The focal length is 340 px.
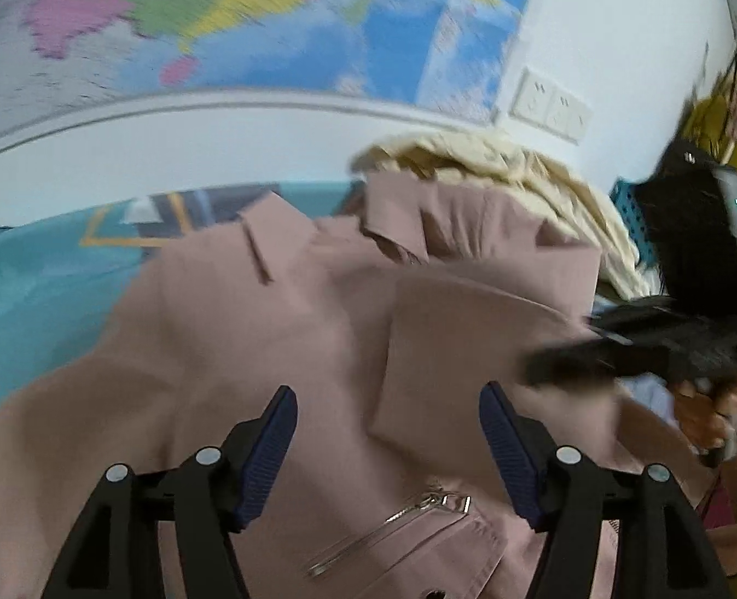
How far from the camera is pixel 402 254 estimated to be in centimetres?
35.8

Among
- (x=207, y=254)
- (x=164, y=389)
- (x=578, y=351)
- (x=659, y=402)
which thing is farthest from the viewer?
(x=659, y=402)

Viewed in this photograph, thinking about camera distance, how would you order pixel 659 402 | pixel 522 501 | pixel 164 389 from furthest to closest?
pixel 659 402
pixel 164 389
pixel 522 501

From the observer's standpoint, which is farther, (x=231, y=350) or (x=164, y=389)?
(x=231, y=350)

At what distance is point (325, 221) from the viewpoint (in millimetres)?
361

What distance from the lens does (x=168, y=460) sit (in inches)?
5.95

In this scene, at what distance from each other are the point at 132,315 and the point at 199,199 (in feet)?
0.625

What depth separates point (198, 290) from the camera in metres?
0.226

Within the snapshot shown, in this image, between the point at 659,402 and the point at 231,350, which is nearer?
the point at 231,350

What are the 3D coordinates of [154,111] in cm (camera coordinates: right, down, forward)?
(-21.8, -18.9, 24.8)

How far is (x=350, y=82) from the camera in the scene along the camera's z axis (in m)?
0.328

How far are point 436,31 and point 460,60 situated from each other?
0.058 meters

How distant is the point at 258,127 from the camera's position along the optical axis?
0.320 m

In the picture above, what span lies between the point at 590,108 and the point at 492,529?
75.3cm

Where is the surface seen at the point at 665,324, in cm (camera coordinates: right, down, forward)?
(16.9, 1.3, 13.6)

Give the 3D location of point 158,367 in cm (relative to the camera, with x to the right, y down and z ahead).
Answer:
(-12.5, 4.0, 16.9)

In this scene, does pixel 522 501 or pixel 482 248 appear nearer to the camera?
pixel 522 501

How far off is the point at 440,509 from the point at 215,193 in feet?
1.204

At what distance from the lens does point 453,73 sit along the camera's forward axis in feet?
1.199

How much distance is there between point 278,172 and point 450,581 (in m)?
0.416

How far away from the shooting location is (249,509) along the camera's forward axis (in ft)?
0.212

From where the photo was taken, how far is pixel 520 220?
1.183 ft

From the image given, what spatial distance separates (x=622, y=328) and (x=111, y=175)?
461 mm
